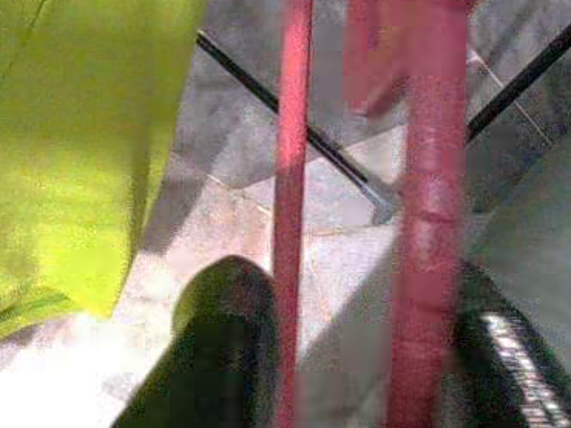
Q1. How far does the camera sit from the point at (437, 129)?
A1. 68 mm

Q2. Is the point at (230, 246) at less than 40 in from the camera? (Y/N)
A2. Y

